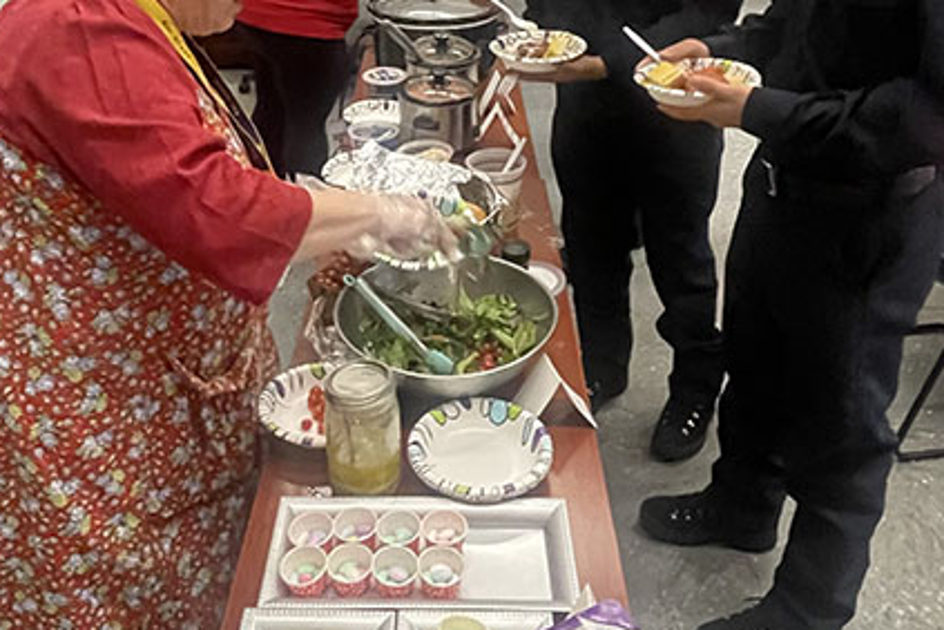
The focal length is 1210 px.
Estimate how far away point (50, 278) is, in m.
1.377
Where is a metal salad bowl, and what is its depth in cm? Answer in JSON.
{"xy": [422, 291], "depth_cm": 181.2}
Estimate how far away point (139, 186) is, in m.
1.273
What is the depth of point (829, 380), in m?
1.836
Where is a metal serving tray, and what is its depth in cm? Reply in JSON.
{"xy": [489, 552], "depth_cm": 143.4}
